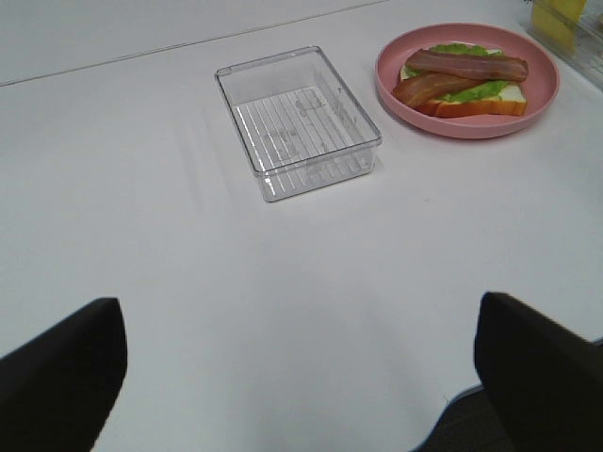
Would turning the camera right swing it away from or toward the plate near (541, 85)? toward
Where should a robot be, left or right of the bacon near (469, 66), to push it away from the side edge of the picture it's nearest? right
